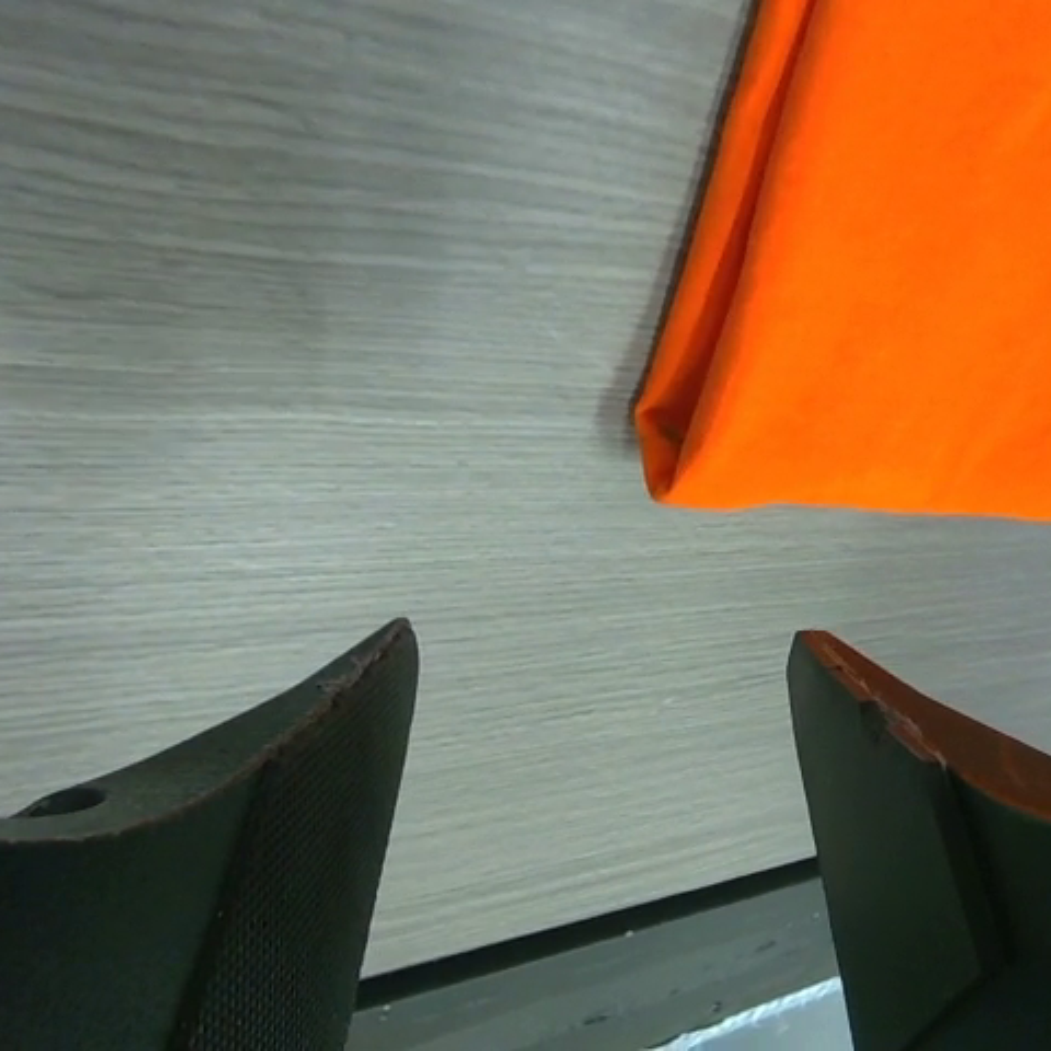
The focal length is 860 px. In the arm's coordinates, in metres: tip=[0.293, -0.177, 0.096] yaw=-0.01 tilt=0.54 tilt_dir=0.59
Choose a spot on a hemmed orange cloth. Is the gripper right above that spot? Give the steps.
Hemmed orange cloth: pixel (973, 209)
Where the gripper would land: (461, 437)
Offset right in the picture: about 0.136 m
Offset up in the picture: about 0.045 m
Picture right, in the arm's axes = (cos(yaw), sin(yaw)) = (cos(-0.01), sin(-0.01)) = (1.000, -0.010)
Picture up, in the arm's axes = (-sin(yaw), cos(yaw)) = (0.010, 1.000)
Move = offset right * picture right + offset up * picture up = 0.136 * (1.000, -0.010) + 0.045 * (0.010, 1.000) = (0.136, 0.044) m
Target = tip + move = (0.293, -0.177) + (0.136, 0.044) = (0.429, -0.133) m
Distance to move = sqrt(0.136^2 + 0.044^2) = 0.143 m
Lined up (within 0.02 m)? 0.143 >= 0.02, so no
